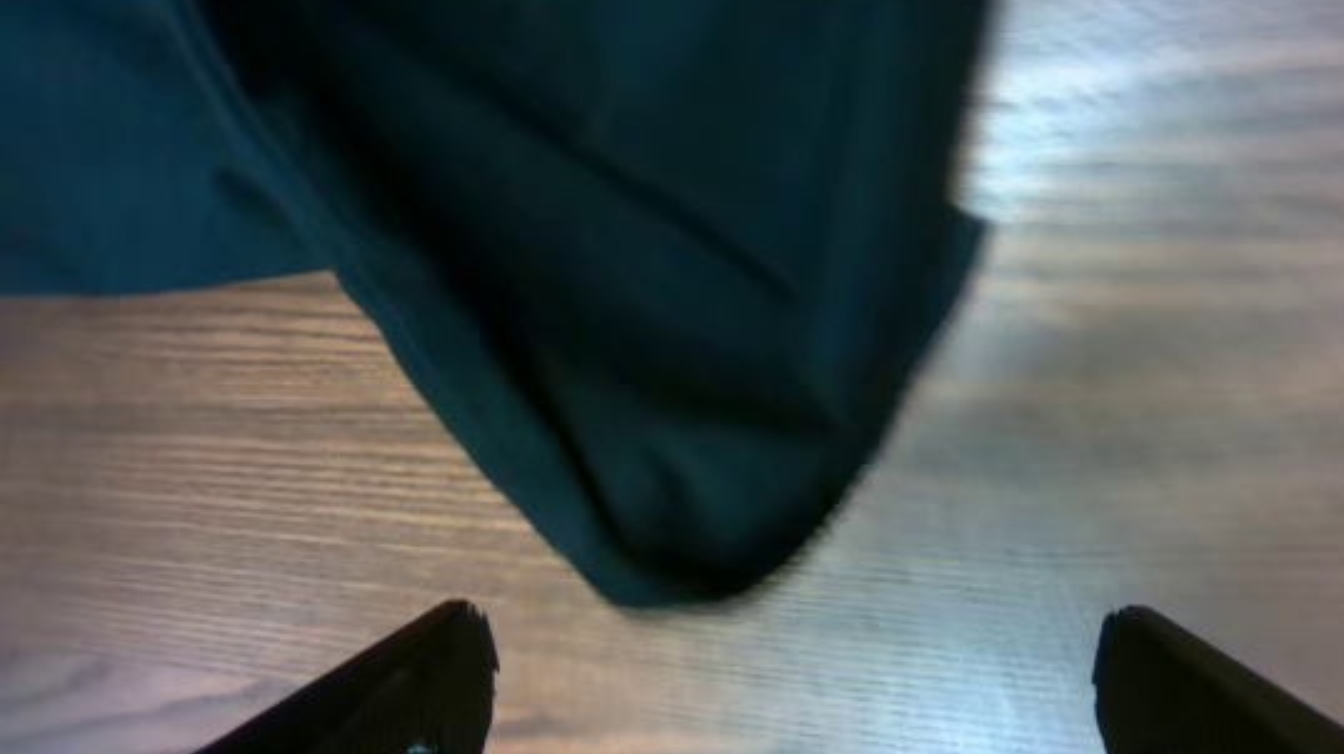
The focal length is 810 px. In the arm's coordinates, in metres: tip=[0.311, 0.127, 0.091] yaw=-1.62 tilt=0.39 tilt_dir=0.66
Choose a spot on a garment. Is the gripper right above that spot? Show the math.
Garment: pixel (580, 116)
Going straight down, the gripper lands at: (904, 442)
Gap right in the image ≈ -0.082 m
Gap up in the image ≈ 0.077 m
Image right, in the arm's axes = (cos(yaw), sin(yaw)) = (cos(-1.62), sin(-1.62)) = (-0.049, -0.999)
Image up, in the arm's axes = (-sin(yaw), cos(yaw)) = (0.999, -0.049)
Move = gap right · image right + gap up · image up = -0.082 · (-0.049, -0.999) + 0.077 · (0.999, -0.049) = (0.081, 0.078) m
Target = tip + move = (0.311, 0.127) + (0.081, 0.078) = (0.392, 0.205) m
Distance to move = √(0.081² + 0.078²) = 0.112 m
Lined up (within 0.02 m)? 0.112 ≥ 0.02, so no
